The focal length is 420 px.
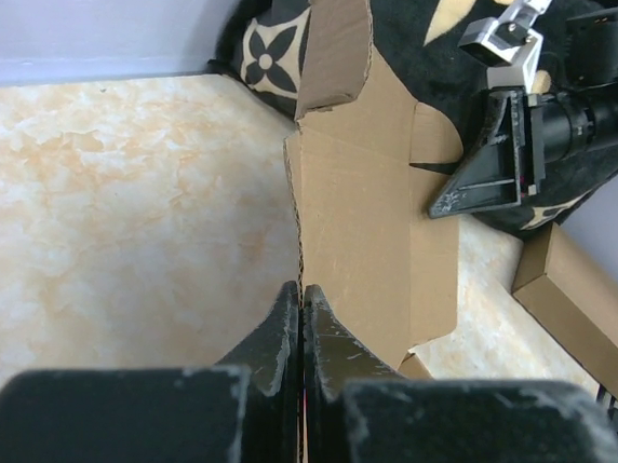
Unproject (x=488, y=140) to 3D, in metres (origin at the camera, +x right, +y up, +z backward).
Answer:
(0.152, 0.077, -0.359)

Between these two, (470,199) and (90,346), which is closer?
(90,346)

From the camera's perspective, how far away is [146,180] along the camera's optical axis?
42.9 cm

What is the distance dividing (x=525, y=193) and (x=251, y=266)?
0.887 ft

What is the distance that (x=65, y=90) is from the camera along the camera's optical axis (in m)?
0.439

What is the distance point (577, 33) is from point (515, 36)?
0.214 feet

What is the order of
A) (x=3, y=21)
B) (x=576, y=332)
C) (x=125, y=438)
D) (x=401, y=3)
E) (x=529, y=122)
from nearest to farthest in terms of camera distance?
1. (x=125, y=438)
2. (x=529, y=122)
3. (x=3, y=21)
4. (x=401, y=3)
5. (x=576, y=332)

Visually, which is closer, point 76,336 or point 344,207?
point 344,207

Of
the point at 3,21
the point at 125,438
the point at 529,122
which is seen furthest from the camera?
the point at 3,21

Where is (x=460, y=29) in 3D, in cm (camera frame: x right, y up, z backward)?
(17.2, 23.0, -48.3)

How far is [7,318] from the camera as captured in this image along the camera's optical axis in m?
0.300

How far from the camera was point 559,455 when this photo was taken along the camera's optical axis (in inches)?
1.17

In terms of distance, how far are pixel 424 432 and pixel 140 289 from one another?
369 millimetres

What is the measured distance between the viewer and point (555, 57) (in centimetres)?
52.4

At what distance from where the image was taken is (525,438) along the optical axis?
30 mm

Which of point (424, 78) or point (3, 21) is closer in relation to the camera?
point (3, 21)

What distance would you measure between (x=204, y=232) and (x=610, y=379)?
667 mm

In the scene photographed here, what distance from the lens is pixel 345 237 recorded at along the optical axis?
220 millimetres

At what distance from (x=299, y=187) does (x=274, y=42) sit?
1.360 feet

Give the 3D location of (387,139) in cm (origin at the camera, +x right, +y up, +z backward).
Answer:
(5.3, 6.2, -28.6)

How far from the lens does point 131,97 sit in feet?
1.580

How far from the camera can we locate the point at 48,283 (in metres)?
0.327

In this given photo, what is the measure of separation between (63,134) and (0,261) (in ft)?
0.489
